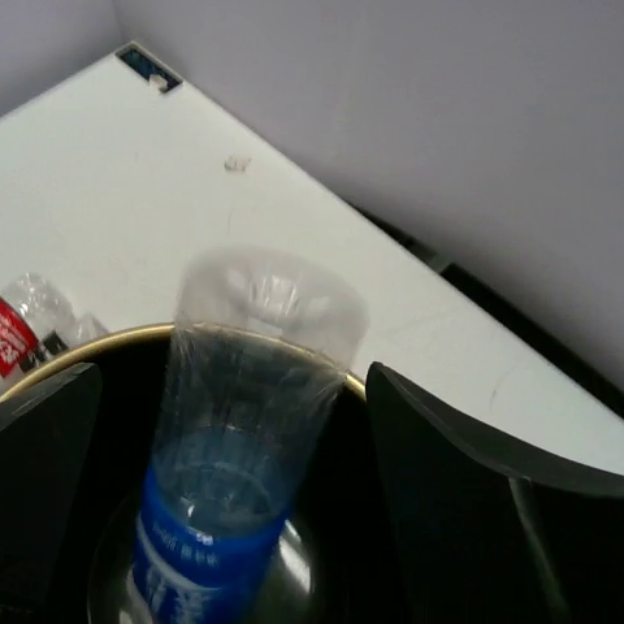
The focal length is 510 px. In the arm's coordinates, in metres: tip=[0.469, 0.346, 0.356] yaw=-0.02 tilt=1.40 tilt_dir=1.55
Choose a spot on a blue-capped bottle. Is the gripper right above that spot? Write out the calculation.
Blue-capped bottle: at (208, 536)
Going straight down, the gripper lands at: (241, 527)
Offset right in the picture ≈ -0.010 m
Offset up in the picture ≈ -0.036 m
Picture right, in the arm's axes = (cos(yaw), sin(yaw)) = (cos(-0.02), sin(-0.02)) = (1.000, -0.020)
Picture up, in the arm's axes = (-sin(yaw), cos(yaw)) = (0.020, 1.000)
Move = offset right · picture right + offset up · picture up = -0.010 · (1.000, -0.020) + (-0.036) · (0.020, 1.000) = (-0.011, -0.036) m
Goal = tip + move = (0.469, 0.346) + (-0.011, -0.036) = (0.458, 0.310) m
Length of the move = √((-0.011)² + (-0.036)²) = 0.038 m
Lined up (within 0.02 m)? 0.038 ≥ 0.02, so no
